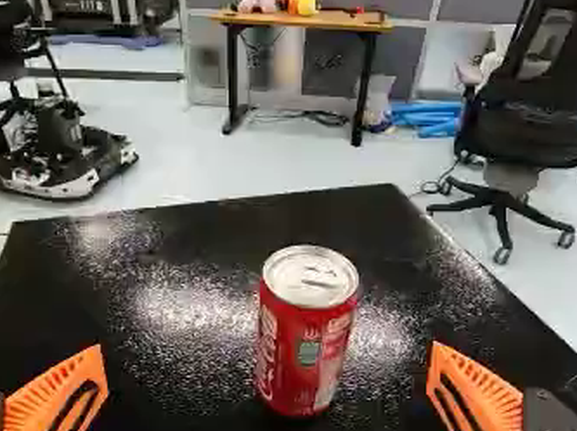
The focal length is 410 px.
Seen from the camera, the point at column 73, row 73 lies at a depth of 4.0 m.
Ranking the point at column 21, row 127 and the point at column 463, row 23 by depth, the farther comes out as the point at column 463, row 23.
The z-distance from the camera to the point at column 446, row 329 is 0.3 m.
